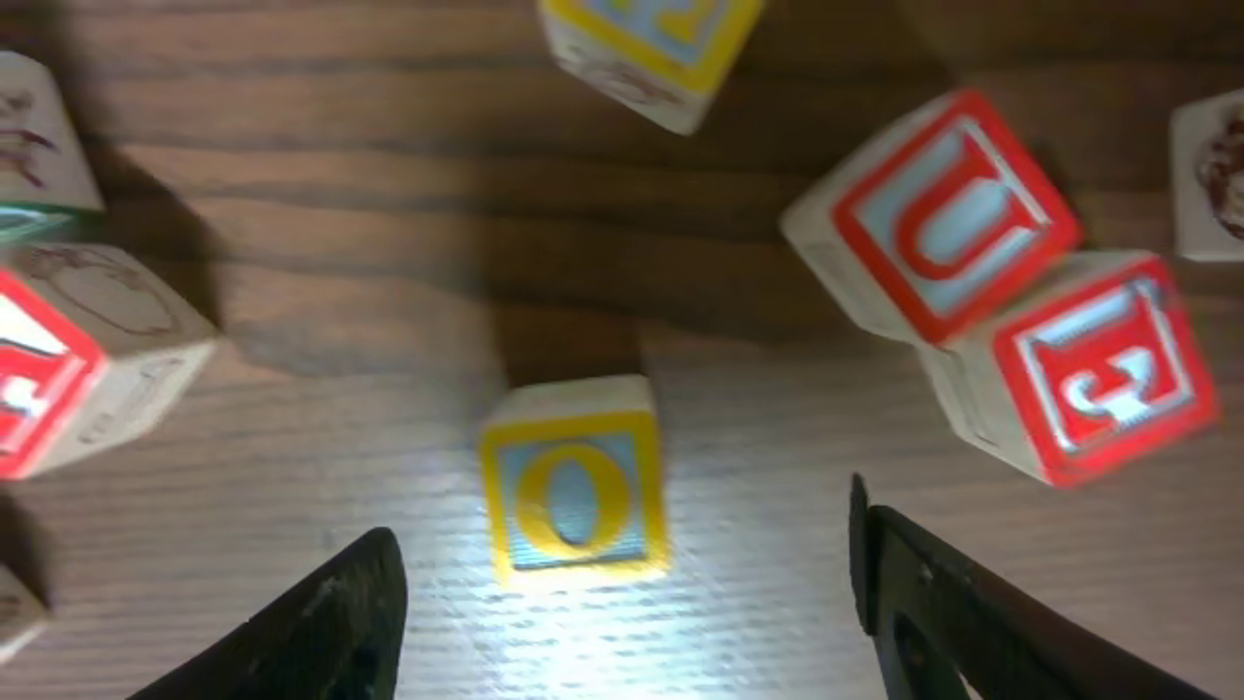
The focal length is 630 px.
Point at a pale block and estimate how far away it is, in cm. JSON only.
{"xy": [109, 343], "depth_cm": 10.4}
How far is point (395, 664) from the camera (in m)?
0.089
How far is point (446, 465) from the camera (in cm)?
13.5
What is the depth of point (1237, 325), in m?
0.130
